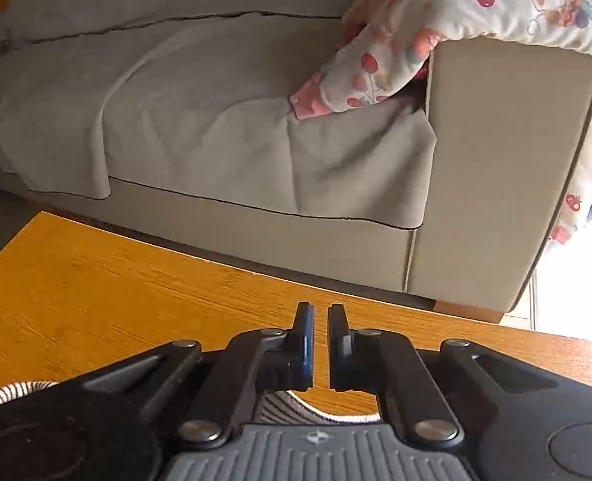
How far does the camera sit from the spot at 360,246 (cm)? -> That's 70.1 cm.
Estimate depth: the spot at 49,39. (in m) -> 1.386 m from the camera.
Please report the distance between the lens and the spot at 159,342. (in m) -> Roughly 0.198 m from the viewpoint.
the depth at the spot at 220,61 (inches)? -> 29.1 in.
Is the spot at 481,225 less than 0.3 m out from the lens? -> no
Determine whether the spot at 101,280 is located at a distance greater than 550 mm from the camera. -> no
